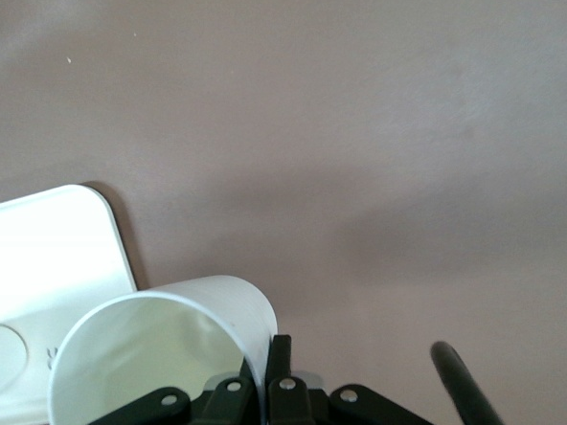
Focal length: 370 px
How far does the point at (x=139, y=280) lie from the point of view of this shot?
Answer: 0.345 metres.
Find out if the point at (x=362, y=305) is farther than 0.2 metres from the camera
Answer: Yes.
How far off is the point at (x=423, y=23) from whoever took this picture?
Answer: 0.273 metres.
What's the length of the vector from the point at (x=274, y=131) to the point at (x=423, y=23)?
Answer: 0.138 metres.
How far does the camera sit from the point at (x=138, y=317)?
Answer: 0.178 metres.
